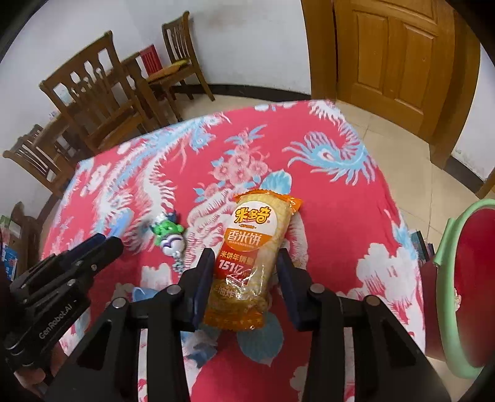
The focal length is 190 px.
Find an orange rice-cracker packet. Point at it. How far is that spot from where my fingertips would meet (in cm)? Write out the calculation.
Where the fingertips would meet: at (247, 257), depth: about 12.9 cm
Orange rice-cracker packet: at (260, 219), depth: about 12.1 cm
Ahead = object depth - fingertip depth = 12.1 - 12.9 = -0.8 cm
Right of the fingertips: about 0.8 cm
Down from the fingertips: about -2.7 cm
Distance = sqrt(ahead^2 + right^2 + down^2) = sqrt((-0.8)^2 + 0.8^2 + (-2.7)^2) = 2.9 cm
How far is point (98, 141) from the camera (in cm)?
74.9
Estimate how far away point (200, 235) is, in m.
0.161
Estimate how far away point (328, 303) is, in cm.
6.6
